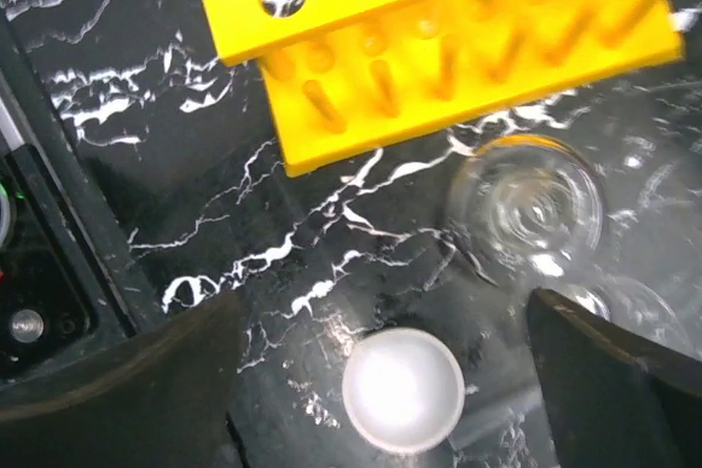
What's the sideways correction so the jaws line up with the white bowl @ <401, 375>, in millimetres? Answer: Right 13 mm.
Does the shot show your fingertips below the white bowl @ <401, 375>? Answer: No.
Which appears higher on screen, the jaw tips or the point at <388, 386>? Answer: The jaw tips.
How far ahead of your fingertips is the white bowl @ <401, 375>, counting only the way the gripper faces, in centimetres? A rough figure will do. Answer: 4 cm.
